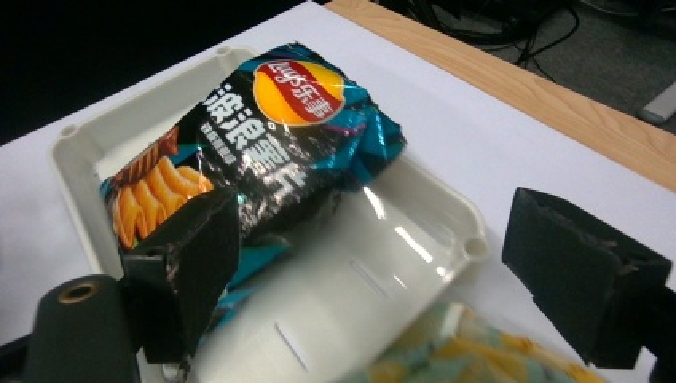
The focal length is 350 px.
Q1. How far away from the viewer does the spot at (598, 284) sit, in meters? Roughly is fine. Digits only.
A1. 0.07

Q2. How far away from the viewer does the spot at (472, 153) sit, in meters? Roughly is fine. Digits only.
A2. 0.29

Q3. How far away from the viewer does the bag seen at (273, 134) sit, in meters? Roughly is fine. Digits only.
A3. 0.21

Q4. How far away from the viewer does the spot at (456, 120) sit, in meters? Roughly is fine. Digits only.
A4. 0.31

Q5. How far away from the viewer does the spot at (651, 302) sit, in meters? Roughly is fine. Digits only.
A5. 0.06

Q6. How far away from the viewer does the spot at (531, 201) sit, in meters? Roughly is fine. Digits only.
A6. 0.08

